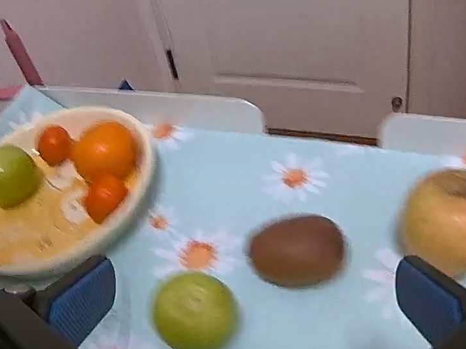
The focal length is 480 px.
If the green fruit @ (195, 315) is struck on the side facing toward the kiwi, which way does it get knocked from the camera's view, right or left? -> left
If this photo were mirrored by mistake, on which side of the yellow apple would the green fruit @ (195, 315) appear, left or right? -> right
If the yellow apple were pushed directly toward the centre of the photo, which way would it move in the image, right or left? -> left
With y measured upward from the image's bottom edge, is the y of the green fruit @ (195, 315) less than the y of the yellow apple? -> yes
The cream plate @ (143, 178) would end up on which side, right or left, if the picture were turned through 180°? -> right
